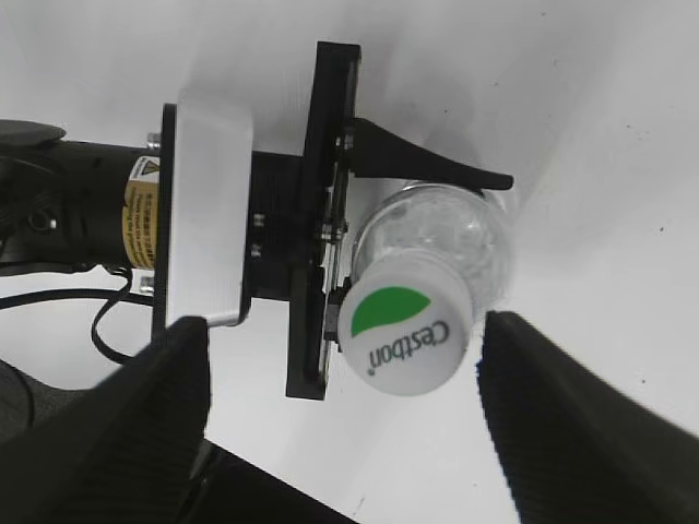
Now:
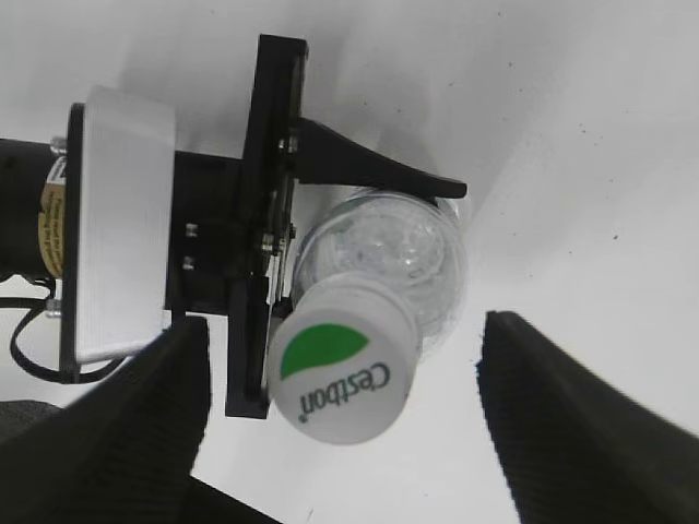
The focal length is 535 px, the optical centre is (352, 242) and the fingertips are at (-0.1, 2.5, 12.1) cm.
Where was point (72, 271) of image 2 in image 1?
[164, 250]
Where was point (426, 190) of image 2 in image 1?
[474, 182]
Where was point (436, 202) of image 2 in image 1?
[483, 193]
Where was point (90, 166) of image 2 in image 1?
[180, 158]
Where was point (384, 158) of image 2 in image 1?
[433, 154]
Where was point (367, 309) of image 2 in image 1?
[427, 275]
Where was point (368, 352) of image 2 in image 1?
[429, 311]
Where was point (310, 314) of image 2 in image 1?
[376, 279]
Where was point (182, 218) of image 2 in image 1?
[251, 210]
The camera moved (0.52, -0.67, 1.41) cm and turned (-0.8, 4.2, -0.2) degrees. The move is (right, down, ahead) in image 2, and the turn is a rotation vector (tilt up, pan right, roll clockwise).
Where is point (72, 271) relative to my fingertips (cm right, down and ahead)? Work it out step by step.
Match in image 1: (164, 250)
Lens distortion: small
Without the rotation = (164, 250) rotated by (0.8, -4.2, 0.2) degrees = (119, 242)
Parallax in x = 119 - 72 = 47 px
Pixels from centre = 119 - 352 = -233 px
Depth = (focal length × move right - pixels from centre × move ahead) / parallax = (535 × 0.52 - (-233) × 1.41) / 47 = (278.2 - (-328.53)) / 47 = 606.73 / 47 = 12.9 cm
Right of the camera = (x - centre x) × depth / focal length = (72 - 352) × 12.9 / 535 = -6.8 cm
Down from the camera = (y - centre y) × depth / focal length = (271 - 242) × 12.9 / 535 = 0.7 cm
Offset = (right, down, depth) - fingertips = (-6.8, 0.7, 12.9) - (-0.1, 2.5, 12.1) = (-6.7, -1.8, 0.8) cm
Between the fingers? no
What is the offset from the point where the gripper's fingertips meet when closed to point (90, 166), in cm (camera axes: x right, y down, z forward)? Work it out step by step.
Match in image 1: (180, 158)
Lens distortion: small
Without the rotation = (180, 158) rotated by (0.8, -4.2, 0.2) degrees = (135, 147)
Parallax in x = 135 - 90 = 45 px
Pixels from centre = 135 - 352 = -217 px
Depth = (focal length × move right - pixels from centre × move ahead) / parallax = (535 × 0.52 - (-217) × 1.41) / 45 = (278.2 - (-305.97)) / 45 = 584.17 / 45 = 13.0 cm
Right of the camera = (x - centre x) × depth / focal length = (90 - 352) × 13.0 / 535 = -6.4 cm
Down from the camera = (y - centre y) × depth / focal length = (166 - 242) × 13.0 / 535 = -1.8 cm
Offset = (right, down, depth) - fingertips = (-6.4, -1.8, 13.0) - (-0.1, 2.5, 12.1) = (-6.3, -4.3, 0.9) cm
Between the fingers? no
